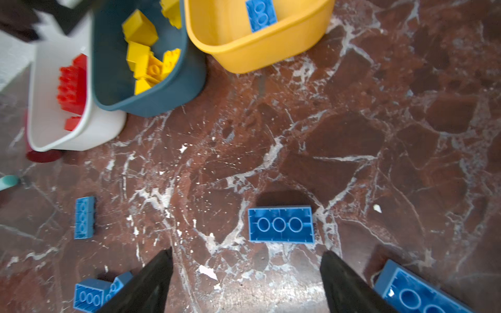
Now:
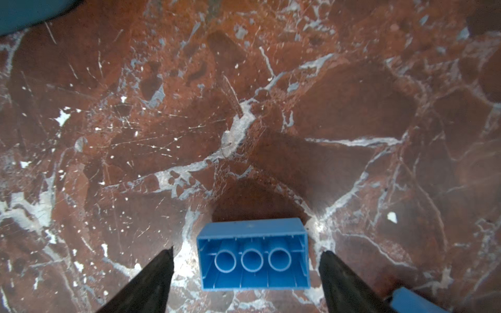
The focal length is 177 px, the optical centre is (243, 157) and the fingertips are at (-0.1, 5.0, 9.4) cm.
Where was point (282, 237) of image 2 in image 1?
[297, 210]
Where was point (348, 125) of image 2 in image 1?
[340, 148]
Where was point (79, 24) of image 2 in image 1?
[197, 104]
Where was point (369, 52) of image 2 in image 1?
[349, 107]
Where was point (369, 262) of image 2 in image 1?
[364, 241]
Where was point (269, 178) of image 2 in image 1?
[291, 181]
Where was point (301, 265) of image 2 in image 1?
[308, 229]
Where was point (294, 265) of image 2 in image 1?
[304, 229]
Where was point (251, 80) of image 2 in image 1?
[280, 126]
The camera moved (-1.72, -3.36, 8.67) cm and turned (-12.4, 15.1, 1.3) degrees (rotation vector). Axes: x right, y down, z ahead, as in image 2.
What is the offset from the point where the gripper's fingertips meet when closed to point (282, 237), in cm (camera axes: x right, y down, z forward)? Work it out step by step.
In image 1: (297, 210)
Lens distortion: small
Without the rotation = (297, 210) rotated by (12.4, -15.1, -1.3) degrees = (248, 168)
Disparity in y = 168 - 237 = -69 px
Pixels from centre = 168 - 157 = 11 px
Depth = (focal length · move down - pixels from centre · move ahead) / disparity = (177 · (-3.36) - 11 · 8.67) / (-69) = (-594.72 - 95.37) / (-69) = -690.09 / (-69) = 10.0 cm
Right of the camera ≈ 2.2 cm
Down from the camera ≈ 4.3 cm
Offset = (right, down, depth) - fingertips = (2.2, 4.3, 10.0) - (-0.1, 5.0, 9.4) = (2.3, -0.7, 0.6) cm
Would the fingertips close on that exact spot? maybe
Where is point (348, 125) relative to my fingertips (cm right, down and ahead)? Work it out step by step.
In image 1: (340, 148)
Lens distortion: small
Without the rotation = (340, 148) rotated by (12.4, -15.1, -1.3) degrees = (287, 110)
Disparity in x = 287 - 348 = -61 px
Pixels from centre = 287 - 243 = 44 px
Depth = (focal length · move right - pixels from centre · move ahead) / disparity = (177 · (-1.72) - 44 · 8.67) / (-61) = (-304.44 - 381.48) / (-61) = -685.92 / (-61) = 11.2 cm
Right of the camera = (x - centre x) · depth / focal length = (348 - 243) · 11.2 / 177 = 6.6 cm
Down from the camera = (y - centre y) · depth / focal length = (125 - 157) · 11.2 / 177 = -2.0 cm
Offset = (right, down, depth) - fingertips = (6.6, -2.0, 11.2) - (-0.1, 5.0, 9.4) = (6.7, -7.0, 1.8) cm
Would the fingertips close on that exact spot? no
